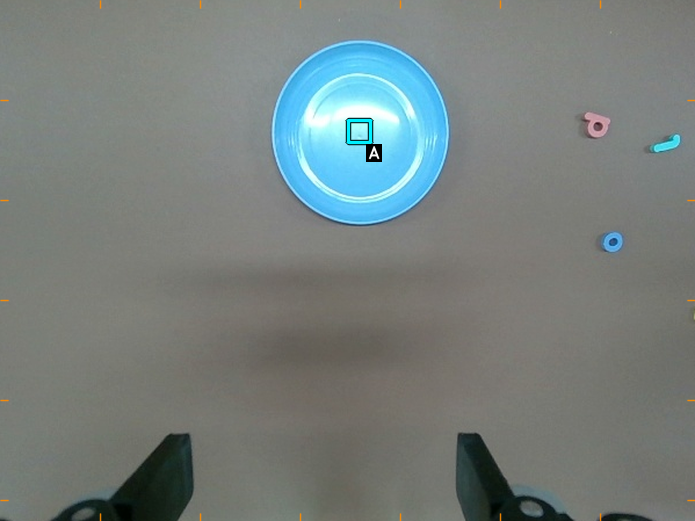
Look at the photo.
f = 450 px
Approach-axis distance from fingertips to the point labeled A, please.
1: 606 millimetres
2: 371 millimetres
2
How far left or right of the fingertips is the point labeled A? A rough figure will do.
right: 15 millimetres
